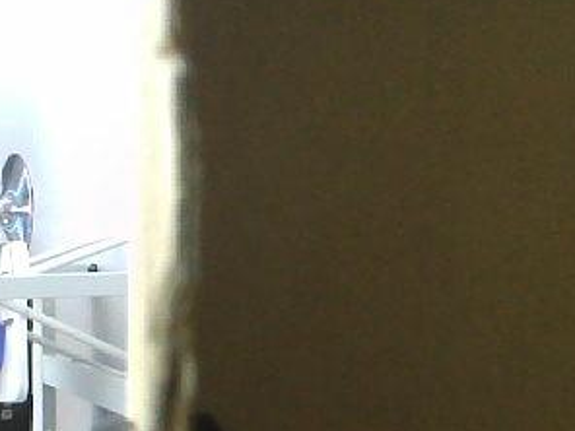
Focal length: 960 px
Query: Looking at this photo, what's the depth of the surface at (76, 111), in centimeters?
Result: 323.3 centimeters, roughly.
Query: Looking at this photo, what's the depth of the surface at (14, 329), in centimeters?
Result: 286.0 centimeters, roughly.
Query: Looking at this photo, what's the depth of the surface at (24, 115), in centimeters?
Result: 364.4 centimeters, roughly.
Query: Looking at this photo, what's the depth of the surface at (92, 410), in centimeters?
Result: 349.8 centimeters, roughly.
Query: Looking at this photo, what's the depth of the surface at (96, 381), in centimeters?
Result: 308.4 centimeters, roughly.
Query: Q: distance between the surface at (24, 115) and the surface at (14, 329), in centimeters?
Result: Approximately 109.6 centimeters.
